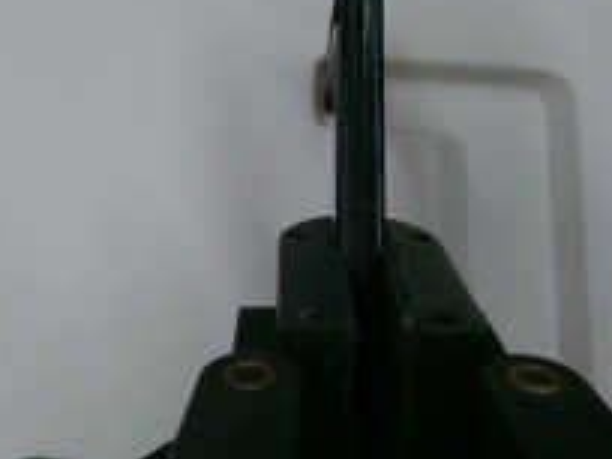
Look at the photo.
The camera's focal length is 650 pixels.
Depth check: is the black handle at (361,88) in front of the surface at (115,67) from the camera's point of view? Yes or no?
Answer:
Yes
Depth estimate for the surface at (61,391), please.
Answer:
109 millimeters
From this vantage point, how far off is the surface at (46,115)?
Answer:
129 millimeters
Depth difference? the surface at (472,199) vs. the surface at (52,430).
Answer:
31 millimeters
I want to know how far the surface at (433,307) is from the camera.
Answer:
78 millimeters
